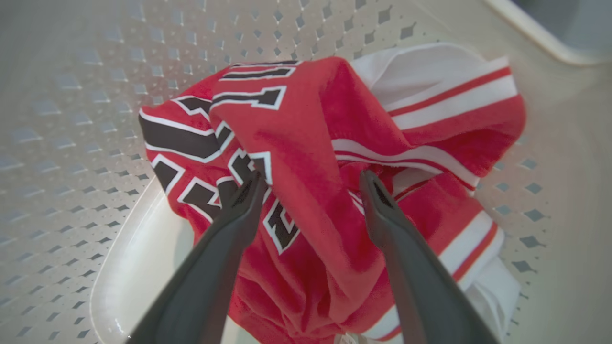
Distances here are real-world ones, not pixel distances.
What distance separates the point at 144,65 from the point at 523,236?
20.5 cm

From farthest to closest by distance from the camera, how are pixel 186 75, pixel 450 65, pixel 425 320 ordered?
pixel 186 75
pixel 450 65
pixel 425 320

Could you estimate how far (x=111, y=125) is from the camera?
10.7cm

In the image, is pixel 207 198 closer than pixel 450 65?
No

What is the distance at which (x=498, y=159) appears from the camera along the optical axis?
0.125 meters

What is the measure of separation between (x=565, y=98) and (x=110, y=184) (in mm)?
220

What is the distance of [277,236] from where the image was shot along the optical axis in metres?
0.112

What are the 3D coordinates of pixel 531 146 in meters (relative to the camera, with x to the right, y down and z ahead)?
(0.112, -0.009, 0.112)

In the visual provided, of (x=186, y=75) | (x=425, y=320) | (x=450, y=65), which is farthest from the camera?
(x=186, y=75)

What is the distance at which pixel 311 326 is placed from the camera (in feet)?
0.400

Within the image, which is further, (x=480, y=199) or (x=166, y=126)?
(x=480, y=199)

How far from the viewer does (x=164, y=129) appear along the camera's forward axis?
0.376 ft

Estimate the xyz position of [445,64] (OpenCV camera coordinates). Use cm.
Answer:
(6.4, -4.6, 10.6)

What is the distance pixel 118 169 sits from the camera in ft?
0.413

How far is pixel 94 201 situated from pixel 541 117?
22.4cm

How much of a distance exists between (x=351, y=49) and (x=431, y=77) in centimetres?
4.4

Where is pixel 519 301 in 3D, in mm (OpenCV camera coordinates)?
(103, 67, 108)

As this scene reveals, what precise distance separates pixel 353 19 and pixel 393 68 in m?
0.030

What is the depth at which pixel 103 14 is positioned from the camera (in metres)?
0.076

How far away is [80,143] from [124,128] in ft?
0.066

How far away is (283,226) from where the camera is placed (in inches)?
4.45

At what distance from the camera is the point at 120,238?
156 mm
